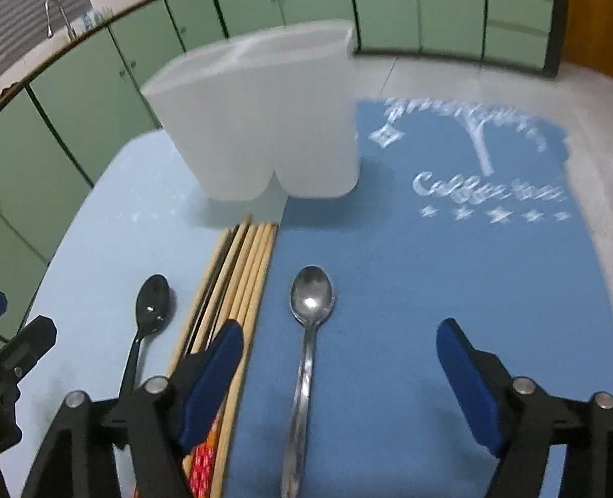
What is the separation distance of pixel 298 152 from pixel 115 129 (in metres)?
1.512

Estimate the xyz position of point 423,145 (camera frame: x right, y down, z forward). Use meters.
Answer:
(0.102, -0.093, 0.251)

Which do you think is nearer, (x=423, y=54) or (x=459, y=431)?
(x=459, y=431)

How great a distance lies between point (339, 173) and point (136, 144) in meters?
0.348

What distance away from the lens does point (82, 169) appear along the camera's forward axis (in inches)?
45.42

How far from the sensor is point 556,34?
919 millimetres

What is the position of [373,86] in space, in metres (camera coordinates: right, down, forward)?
(0.310, -0.797, 1.343)

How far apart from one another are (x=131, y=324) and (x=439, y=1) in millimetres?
1829

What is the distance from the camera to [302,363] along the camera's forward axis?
0.166 metres

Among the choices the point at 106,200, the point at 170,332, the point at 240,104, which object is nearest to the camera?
the point at 240,104

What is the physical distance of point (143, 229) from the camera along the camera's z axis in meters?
0.275

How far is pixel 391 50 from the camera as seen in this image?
1.508m

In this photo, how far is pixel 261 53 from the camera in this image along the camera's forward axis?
0.177m

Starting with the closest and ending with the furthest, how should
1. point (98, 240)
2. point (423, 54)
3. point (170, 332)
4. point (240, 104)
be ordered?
point (240, 104), point (170, 332), point (98, 240), point (423, 54)

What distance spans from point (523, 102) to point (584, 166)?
475mm

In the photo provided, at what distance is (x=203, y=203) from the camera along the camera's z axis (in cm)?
27.3

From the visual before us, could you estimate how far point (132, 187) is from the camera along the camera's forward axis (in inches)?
12.84

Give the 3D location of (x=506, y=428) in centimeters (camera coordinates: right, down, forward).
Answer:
(4.7, 4.5, 5.5)

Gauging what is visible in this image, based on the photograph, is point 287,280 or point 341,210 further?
point 341,210

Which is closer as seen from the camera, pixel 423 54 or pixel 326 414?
pixel 326 414

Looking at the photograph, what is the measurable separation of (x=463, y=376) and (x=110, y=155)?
5.445 feet

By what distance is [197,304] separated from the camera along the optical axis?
207 millimetres

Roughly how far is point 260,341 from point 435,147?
0.214 metres
